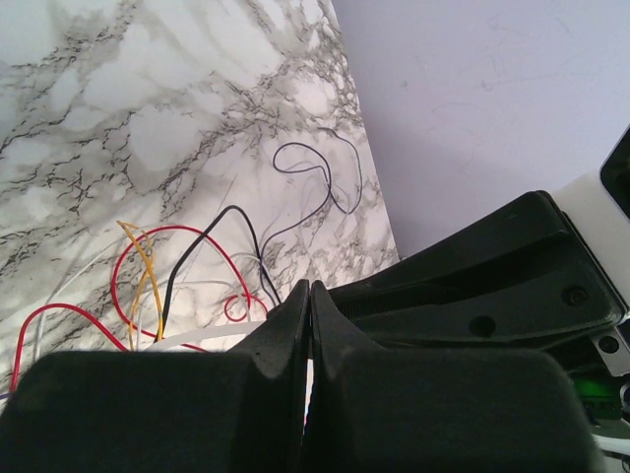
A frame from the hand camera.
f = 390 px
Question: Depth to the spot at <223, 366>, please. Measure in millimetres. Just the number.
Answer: 33

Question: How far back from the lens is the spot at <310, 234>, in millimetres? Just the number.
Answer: 430

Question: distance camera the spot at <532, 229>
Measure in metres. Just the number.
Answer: 0.154

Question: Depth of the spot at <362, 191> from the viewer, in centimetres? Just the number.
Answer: 57.2

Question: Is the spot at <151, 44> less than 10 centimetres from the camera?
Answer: no

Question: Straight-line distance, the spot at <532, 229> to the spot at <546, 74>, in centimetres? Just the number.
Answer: 51.8

